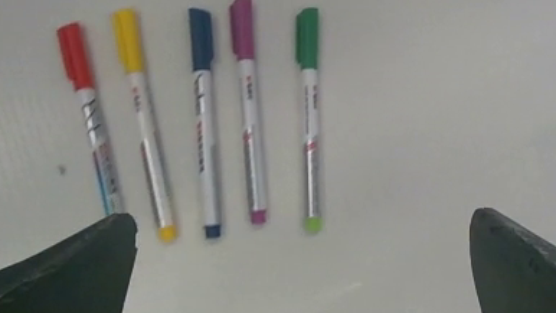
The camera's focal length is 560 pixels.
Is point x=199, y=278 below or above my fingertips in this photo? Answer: below
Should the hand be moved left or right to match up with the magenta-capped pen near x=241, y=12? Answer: left
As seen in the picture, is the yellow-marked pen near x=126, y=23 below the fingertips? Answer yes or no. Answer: no
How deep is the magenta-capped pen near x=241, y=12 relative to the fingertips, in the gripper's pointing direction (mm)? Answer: 209 mm
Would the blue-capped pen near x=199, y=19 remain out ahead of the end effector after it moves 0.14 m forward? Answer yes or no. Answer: yes
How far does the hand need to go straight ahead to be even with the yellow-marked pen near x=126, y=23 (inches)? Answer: 7.5 in
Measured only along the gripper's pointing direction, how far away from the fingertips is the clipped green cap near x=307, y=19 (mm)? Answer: 213 mm
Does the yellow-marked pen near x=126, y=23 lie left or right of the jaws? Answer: left
